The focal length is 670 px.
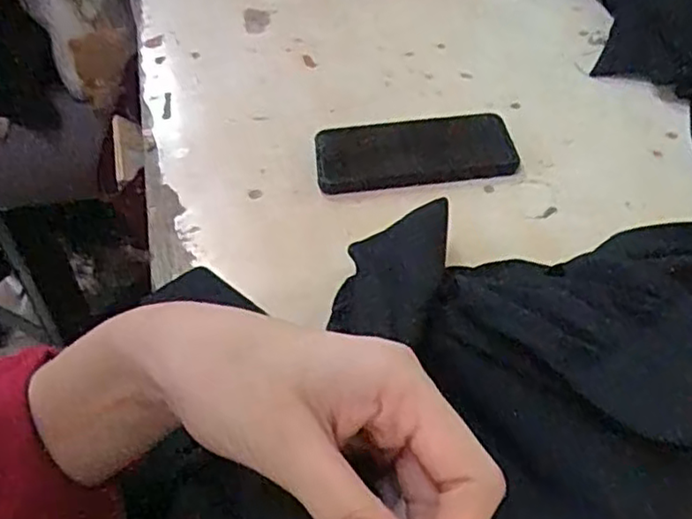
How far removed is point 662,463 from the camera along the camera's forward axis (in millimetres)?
275

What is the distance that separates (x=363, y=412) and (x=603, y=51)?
56.9 centimetres

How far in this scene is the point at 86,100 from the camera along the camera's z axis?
94.6 centimetres

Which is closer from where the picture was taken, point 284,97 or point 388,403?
point 388,403

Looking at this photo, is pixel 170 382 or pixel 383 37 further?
pixel 383 37

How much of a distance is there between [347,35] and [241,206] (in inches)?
11.33

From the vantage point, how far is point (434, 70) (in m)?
0.679

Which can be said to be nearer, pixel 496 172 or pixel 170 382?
pixel 170 382

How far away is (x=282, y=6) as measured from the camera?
2.671ft

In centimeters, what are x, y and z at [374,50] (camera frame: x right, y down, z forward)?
(3.0, -21.9, 70.4)

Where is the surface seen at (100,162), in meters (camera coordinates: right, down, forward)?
(-0.341, -0.134, 0.935)

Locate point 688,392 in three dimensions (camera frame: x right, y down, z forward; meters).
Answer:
(0.152, 0.059, 0.298)

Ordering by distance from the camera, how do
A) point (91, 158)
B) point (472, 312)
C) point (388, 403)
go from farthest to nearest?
point (91, 158) → point (472, 312) → point (388, 403)

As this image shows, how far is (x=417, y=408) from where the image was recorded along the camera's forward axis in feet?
0.645

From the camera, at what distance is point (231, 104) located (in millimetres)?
669

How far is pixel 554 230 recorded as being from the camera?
1.664 ft

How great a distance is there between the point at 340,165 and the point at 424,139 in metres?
0.078

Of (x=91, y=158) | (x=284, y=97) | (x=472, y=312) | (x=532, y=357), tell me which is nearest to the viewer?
(x=532, y=357)

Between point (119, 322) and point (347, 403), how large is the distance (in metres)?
0.096

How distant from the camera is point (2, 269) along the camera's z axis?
136.1 cm

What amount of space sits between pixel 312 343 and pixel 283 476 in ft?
0.133

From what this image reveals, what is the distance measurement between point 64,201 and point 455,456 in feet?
3.118

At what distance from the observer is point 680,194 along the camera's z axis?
52.6cm
